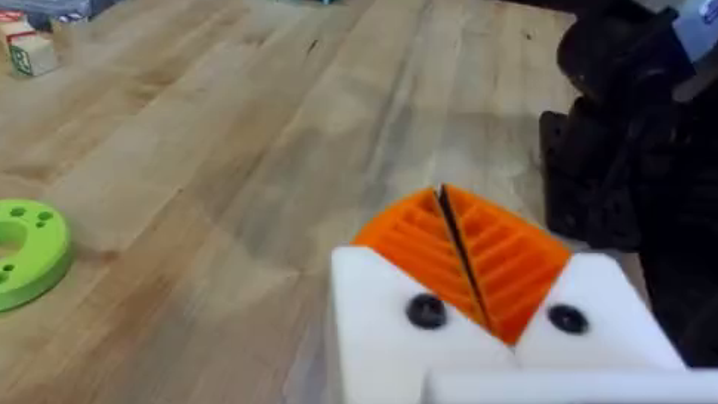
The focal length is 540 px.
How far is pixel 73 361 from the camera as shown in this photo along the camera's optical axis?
293 millimetres

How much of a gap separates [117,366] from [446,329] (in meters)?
0.249

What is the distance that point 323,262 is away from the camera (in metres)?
0.383

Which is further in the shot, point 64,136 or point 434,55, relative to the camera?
point 434,55

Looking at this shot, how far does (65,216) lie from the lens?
0.377 m

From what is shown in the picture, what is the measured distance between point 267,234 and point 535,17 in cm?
66.9

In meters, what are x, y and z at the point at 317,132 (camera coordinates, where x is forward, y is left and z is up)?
(0.515, 0.040, 0.067)

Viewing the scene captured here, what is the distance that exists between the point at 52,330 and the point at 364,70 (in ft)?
1.467

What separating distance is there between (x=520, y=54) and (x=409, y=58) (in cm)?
16.5

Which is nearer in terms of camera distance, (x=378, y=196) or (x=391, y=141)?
(x=378, y=196)

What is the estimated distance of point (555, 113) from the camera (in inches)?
23.43

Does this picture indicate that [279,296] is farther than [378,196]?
No

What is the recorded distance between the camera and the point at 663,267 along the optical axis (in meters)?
1.569

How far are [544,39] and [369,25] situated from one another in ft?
0.844

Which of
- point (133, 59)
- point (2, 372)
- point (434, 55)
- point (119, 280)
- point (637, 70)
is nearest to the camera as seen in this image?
point (2, 372)

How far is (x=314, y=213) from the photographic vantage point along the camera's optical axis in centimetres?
42.4

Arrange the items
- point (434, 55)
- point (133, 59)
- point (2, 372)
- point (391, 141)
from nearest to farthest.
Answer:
point (2, 372) → point (391, 141) → point (133, 59) → point (434, 55)

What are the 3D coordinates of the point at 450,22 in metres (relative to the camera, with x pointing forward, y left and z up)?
(0.804, -0.135, 0.265)

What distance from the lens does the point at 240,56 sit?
2.036ft

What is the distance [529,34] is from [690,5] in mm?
411

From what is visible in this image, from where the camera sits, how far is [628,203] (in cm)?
47.7

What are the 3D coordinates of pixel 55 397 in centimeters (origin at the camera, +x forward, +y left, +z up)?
(27.6, 16.1, -10.4)

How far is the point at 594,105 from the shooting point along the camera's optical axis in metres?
0.472
